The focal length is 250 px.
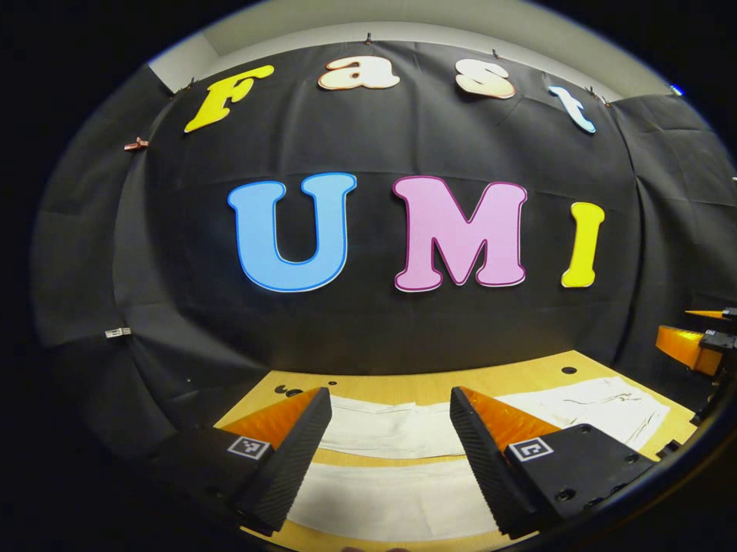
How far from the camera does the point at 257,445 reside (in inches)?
2.68

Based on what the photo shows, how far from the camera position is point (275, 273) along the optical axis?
593 mm

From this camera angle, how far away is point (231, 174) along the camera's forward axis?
1.837ft

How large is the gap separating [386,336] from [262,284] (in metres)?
0.367

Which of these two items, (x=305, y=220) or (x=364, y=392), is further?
(x=364, y=392)

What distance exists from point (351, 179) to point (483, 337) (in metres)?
0.602

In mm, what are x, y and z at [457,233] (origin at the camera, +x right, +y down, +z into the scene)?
(207, -114, 538)

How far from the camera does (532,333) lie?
613mm

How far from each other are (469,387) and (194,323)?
90.7 cm

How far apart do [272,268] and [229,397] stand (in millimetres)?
596

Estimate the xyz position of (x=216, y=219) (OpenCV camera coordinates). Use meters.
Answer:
(-0.428, -0.178, 0.578)

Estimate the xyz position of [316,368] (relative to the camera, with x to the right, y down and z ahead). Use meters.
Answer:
(-0.175, 0.339, 0.737)

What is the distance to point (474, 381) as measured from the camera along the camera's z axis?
627 millimetres

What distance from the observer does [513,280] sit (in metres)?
0.555

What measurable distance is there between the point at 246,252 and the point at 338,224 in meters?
0.257

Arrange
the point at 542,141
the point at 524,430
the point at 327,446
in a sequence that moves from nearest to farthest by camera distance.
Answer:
the point at 524,430, the point at 327,446, the point at 542,141

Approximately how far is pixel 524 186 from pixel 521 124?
0.741 feet

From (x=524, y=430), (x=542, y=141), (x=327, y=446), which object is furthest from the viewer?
(x=542, y=141)

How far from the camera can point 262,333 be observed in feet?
2.247

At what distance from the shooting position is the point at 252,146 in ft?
1.794

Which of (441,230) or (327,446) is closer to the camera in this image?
(327,446)

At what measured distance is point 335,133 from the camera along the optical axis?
0.532 meters
